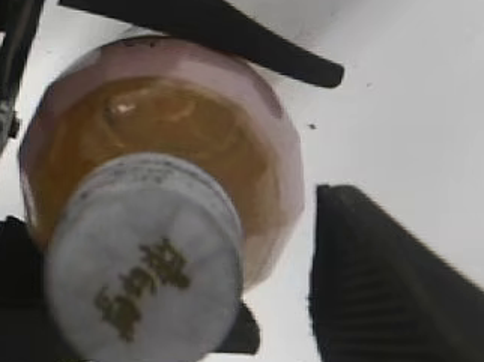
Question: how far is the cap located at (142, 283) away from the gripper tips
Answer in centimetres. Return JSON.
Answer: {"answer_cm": 1.9}

